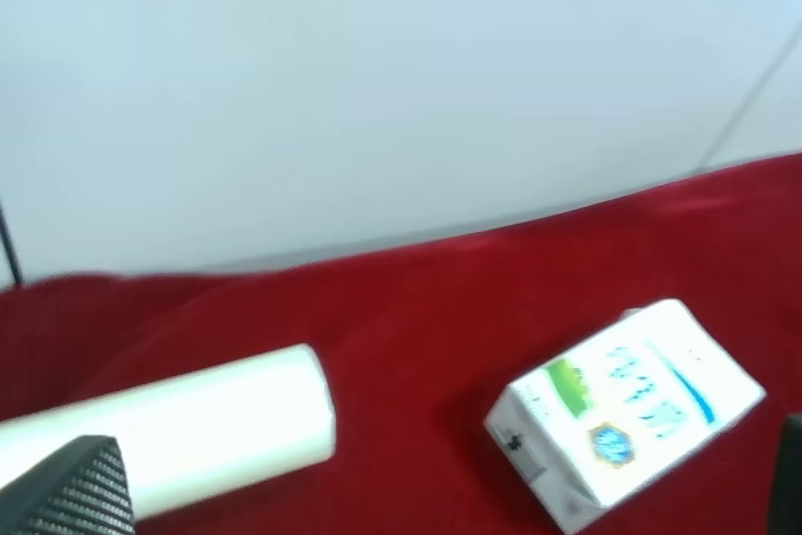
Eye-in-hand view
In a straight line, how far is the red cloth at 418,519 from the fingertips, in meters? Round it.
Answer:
0.23 m
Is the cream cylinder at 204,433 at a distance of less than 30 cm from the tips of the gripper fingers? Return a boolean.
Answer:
true
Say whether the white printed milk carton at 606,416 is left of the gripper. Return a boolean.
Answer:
false
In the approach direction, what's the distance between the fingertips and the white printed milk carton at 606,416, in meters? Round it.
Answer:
0.20 m
